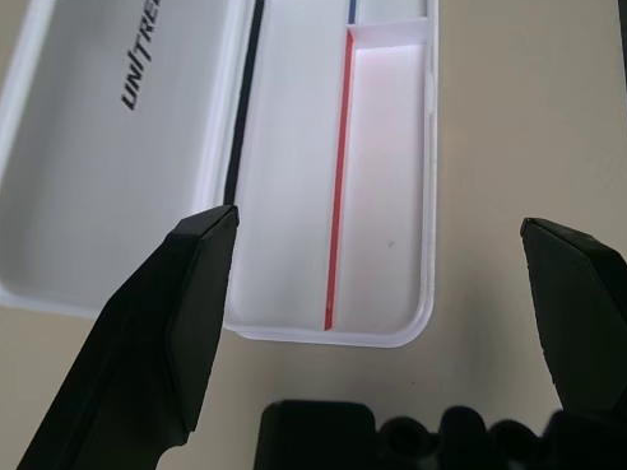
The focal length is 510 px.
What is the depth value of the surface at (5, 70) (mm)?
about 287 mm
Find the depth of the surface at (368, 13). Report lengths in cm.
about 22.9 cm
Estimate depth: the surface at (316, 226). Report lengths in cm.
about 20.5 cm
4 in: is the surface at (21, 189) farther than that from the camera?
yes
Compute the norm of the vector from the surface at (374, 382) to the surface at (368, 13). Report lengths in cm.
about 16.4 cm
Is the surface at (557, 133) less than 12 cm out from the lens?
no
